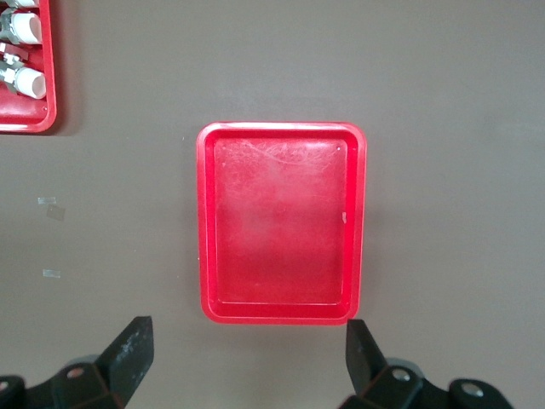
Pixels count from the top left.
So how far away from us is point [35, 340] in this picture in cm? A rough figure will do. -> 60cm
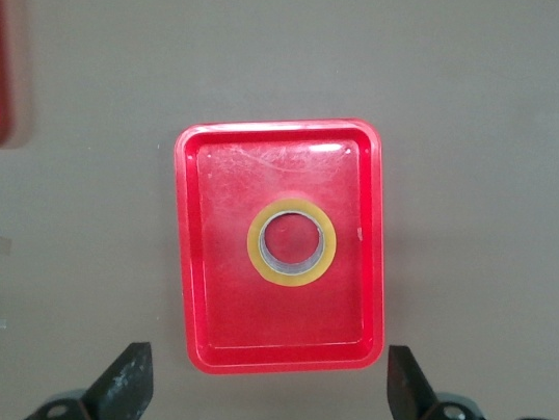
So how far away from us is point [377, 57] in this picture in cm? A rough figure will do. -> 53cm
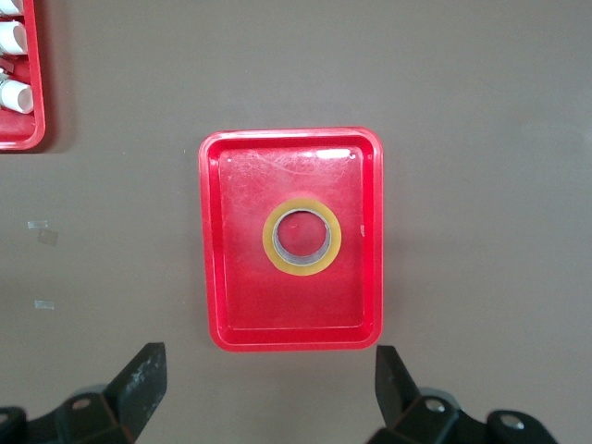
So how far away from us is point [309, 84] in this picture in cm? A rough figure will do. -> 53cm
